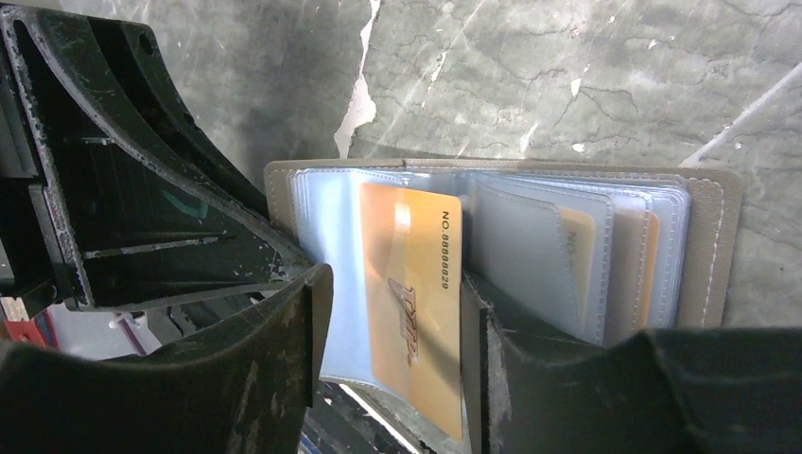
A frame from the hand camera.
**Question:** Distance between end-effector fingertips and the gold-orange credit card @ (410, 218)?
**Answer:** 23 mm

